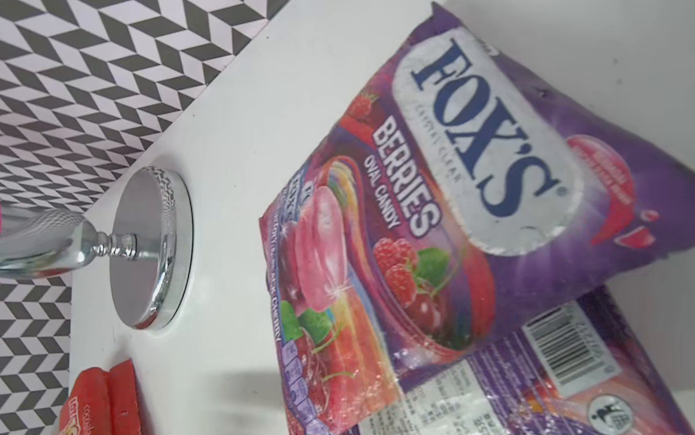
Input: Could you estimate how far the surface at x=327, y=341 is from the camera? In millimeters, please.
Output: 158 millimeters
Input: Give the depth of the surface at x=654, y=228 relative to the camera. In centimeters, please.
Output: 9.3 centimeters
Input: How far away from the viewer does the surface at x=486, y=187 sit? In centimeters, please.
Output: 12.4 centimeters
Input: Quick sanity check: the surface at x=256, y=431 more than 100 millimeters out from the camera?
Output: yes
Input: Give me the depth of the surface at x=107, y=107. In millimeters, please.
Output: 404 millimeters
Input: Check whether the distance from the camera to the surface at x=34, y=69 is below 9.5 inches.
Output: no
